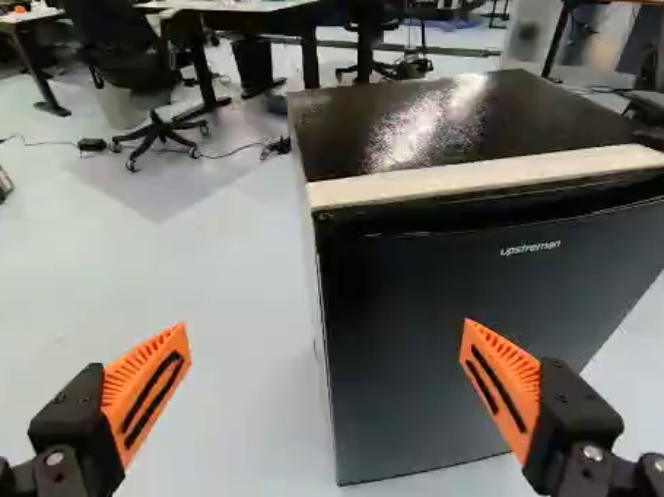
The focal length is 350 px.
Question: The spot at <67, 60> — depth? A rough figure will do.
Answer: 4.60 metres.

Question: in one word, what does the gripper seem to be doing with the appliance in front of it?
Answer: approaching

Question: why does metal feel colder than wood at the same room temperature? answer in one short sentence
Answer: metal conducts heat away from your skin faster than wood does.

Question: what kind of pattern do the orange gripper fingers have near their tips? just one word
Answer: ridges

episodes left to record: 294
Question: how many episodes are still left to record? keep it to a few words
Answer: 294 episodes

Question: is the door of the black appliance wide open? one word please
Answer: no

